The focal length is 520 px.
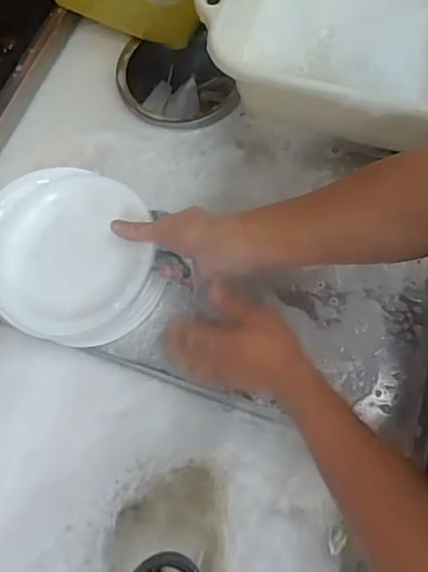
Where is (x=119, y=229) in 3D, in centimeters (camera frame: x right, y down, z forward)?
(-10.4, -6.4, 57.6)

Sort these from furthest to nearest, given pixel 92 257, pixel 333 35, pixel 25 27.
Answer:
1. pixel 25 27
2. pixel 333 35
3. pixel 92 257

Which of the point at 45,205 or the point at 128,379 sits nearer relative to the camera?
the point at 45,205

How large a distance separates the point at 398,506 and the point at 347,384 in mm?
205

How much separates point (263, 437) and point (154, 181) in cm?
37.1

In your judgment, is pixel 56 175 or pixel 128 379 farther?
pixel 128 379

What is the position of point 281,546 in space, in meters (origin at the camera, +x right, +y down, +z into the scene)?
(0.084, 0.311, 0.678)

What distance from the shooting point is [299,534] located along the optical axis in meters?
0.679

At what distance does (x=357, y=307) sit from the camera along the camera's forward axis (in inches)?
25.18

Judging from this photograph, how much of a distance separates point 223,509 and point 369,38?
65.3 cm

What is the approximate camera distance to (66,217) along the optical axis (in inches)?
24.66

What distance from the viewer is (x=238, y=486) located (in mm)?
699

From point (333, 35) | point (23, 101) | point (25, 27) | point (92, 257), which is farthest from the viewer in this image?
point (25, 27)

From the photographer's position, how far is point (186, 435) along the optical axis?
2.332 feet

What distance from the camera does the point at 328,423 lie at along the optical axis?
47.4 cm

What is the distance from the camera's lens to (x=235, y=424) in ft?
2.336

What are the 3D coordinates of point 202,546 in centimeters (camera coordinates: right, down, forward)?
(-1.2, 31.0, 68.3)

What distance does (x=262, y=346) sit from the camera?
0.524m

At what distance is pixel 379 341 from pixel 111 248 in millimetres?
337

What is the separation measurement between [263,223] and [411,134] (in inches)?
10.25

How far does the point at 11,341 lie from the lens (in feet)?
2.408
